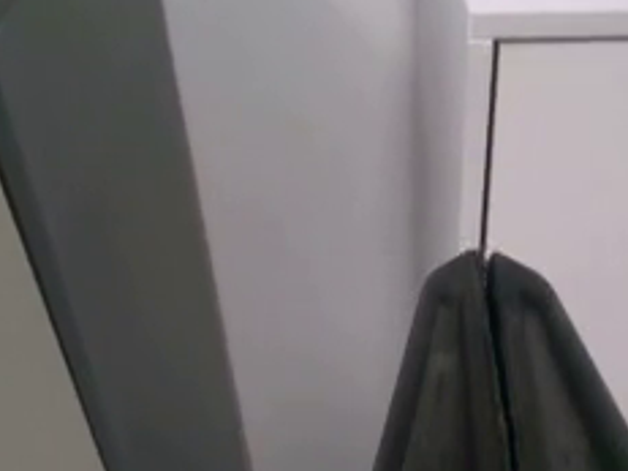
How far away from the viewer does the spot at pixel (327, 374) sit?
Close to 0.929 m.

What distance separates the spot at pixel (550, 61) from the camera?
The camera is 0.367 m from the spot at pixel (550, 61).

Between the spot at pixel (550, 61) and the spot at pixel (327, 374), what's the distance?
Looks like 0.609 m.

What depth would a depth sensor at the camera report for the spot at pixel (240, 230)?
Somewhere near 0.827 m.

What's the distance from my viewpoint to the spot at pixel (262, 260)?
I'd estimate 0.845 m.

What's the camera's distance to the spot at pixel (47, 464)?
Roughly 0.530 m.

